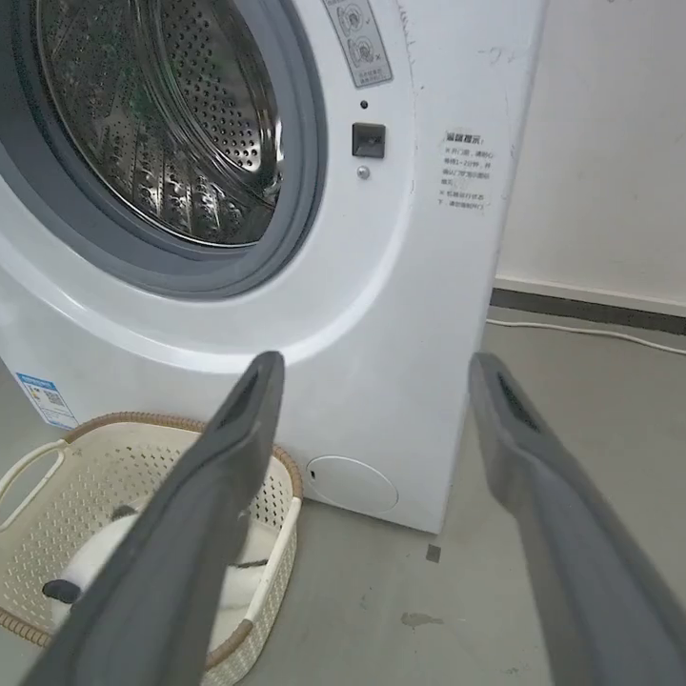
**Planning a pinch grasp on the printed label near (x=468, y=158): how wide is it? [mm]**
About 33 mm

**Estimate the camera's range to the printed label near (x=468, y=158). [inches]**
About 12.4 in

